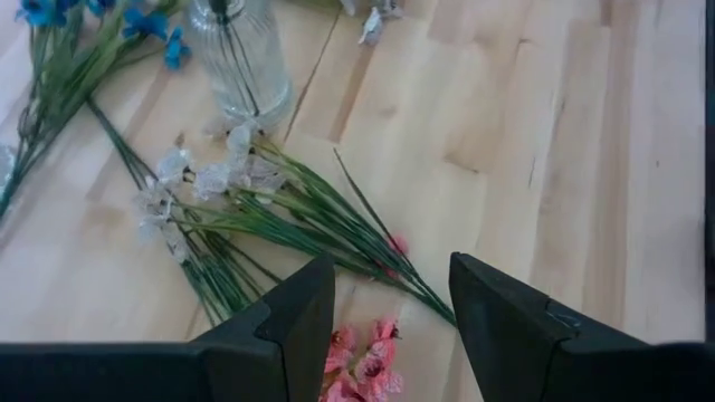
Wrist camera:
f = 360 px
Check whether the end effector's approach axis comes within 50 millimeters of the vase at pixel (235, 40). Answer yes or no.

No.

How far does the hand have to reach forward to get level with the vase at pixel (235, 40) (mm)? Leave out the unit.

157

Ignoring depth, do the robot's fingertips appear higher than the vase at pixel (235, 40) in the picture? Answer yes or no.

No.

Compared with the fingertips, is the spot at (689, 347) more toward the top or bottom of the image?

Bottom.

